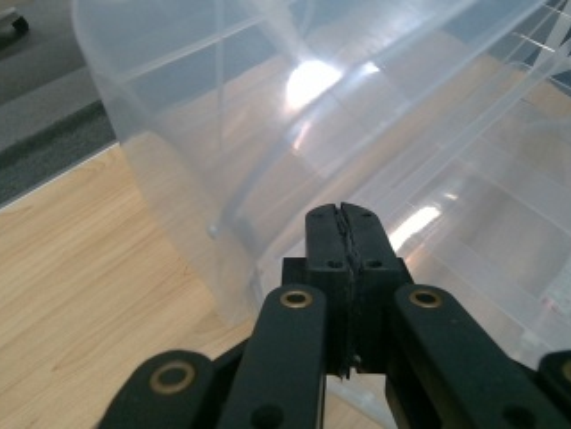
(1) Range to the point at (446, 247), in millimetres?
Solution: 371 millimetres
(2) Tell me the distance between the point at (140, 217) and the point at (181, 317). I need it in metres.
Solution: 0.116 metres
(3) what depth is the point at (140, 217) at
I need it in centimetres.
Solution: 39.5 centimetres
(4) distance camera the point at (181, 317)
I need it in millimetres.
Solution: 341 millimetres
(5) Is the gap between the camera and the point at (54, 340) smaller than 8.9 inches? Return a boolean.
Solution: false
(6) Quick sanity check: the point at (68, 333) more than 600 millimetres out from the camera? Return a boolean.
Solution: false
